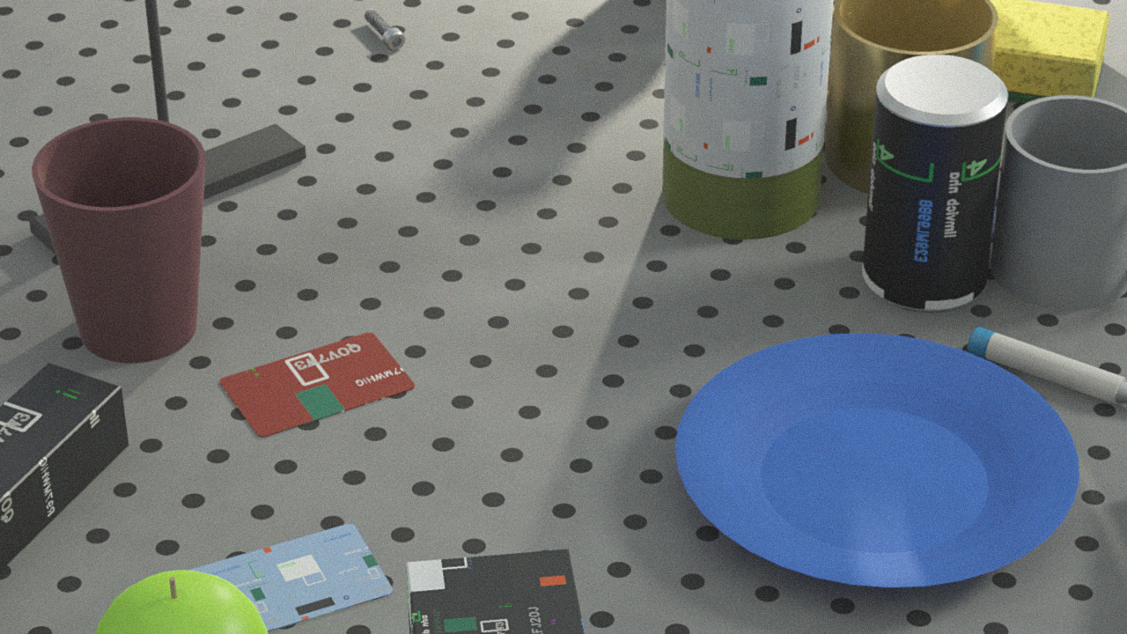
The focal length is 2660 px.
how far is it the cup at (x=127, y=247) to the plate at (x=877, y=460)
0.38 m.

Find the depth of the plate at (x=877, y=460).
1.29 m.

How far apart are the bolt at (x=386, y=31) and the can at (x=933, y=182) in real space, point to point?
0.41 m.

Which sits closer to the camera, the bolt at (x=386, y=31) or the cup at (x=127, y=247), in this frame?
The cup.

